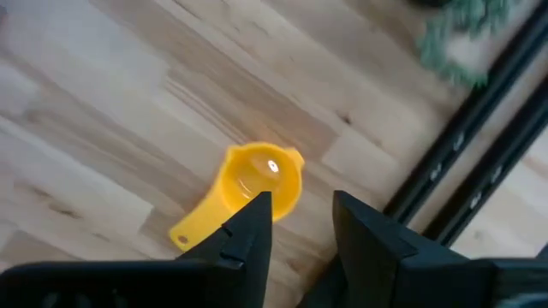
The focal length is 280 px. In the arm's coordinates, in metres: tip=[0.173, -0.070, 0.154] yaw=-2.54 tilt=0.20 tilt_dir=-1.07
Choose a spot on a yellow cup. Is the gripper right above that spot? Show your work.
Yellow cup: pixel (261, 167)
Going straight down, the gripper lands at: (289, 151)
Offset right in the image ≈ -0.025 m
Offset up in the image ≈ -0.015 m
Image right, in the arm's axes = (cos(yaw), sin(yaw)) = (cos(-2.54), sin(-2.54)) = (-0.824, -0.566)
Image up, in the arm's axes = (-sin(yaw), cos(yaw)) = (0.566, -0.824)
Move = offset right × image right + offset up × image up = -0.025 × (-0.824, -0.566) + (-0.015) × (0.566, -0.824) = (0.012, 0.027) m
Goal = tip + move = (0.173, -0.070) + (0.012, 0.027) = (0.185, -0.043) m
Distance to move = √(0.012² + 0.027²) = 0.030 m
Lined up (within 0.02 m)? 0.030 ≥ 0.02, so no
